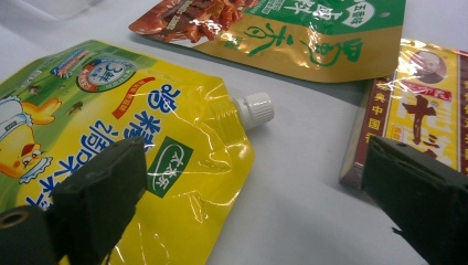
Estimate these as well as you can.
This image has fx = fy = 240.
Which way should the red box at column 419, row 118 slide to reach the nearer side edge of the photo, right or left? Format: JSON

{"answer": "right"}

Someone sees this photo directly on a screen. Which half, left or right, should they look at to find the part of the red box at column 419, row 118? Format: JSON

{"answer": "right"}

